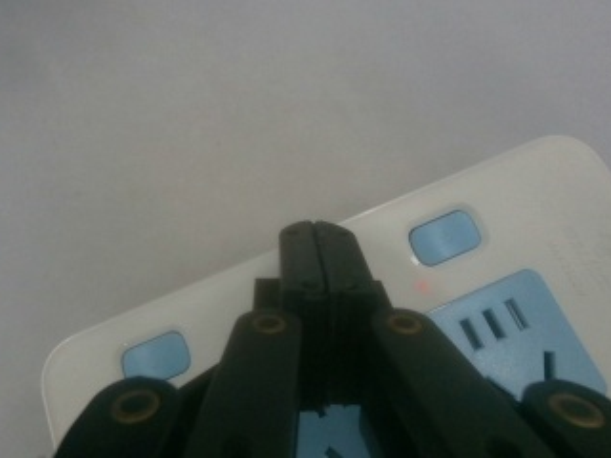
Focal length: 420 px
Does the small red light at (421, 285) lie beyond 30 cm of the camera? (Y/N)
N
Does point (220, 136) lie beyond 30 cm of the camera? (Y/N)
N
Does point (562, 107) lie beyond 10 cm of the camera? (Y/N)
Y
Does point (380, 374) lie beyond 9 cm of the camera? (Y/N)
N
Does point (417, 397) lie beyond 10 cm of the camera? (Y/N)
N
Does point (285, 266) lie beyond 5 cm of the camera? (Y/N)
Y
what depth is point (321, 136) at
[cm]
about 15.6 cm
